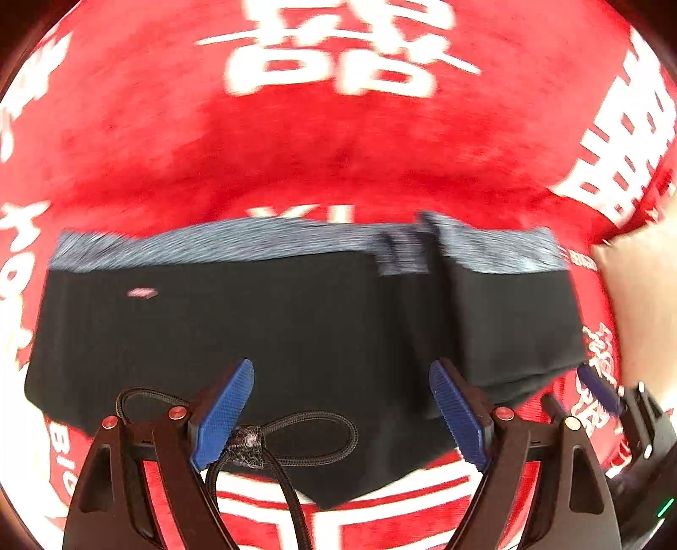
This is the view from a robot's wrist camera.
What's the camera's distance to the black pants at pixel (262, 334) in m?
0.195

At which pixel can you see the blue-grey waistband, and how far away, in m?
(254, 243), 0.218m

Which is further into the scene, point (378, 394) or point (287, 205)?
point (287, 205)

